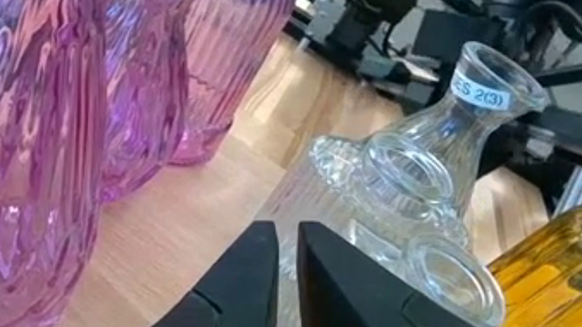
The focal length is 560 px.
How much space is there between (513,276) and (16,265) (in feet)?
0.619

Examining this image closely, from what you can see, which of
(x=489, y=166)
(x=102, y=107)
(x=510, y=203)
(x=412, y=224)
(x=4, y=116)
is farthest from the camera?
(x=510, y=203)

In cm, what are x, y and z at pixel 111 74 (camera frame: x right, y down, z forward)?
(-6.1, -3.0, 18.5)

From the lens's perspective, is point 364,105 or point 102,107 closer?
point 102,107

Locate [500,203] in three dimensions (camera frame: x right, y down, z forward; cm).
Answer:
(27.4, 5.3, 76.5)

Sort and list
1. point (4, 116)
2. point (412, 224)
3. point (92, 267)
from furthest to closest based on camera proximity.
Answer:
point (92, 267) > point (412, 224) > point (4, 116)

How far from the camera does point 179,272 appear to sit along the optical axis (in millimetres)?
217

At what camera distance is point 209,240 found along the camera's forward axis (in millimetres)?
238

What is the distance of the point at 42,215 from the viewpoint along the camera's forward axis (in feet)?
0.453

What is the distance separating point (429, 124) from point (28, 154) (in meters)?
0.150

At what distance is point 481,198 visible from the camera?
75.2 centimetres

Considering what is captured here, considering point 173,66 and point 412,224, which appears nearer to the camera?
point 412,224

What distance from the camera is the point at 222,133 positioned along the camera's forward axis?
0.275 metres

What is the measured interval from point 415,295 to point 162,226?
169mm

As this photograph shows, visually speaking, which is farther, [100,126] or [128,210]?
[128,210]

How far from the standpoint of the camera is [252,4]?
224mm

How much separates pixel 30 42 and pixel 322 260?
7.7cm

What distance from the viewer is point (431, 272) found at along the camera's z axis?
0.504 feet

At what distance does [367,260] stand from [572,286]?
0.508 ft

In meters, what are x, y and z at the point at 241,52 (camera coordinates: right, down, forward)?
(-0.021, -0.048, 0.237)

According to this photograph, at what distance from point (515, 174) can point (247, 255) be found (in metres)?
0.854

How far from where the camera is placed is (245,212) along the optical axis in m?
0.263

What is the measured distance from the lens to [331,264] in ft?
0.280
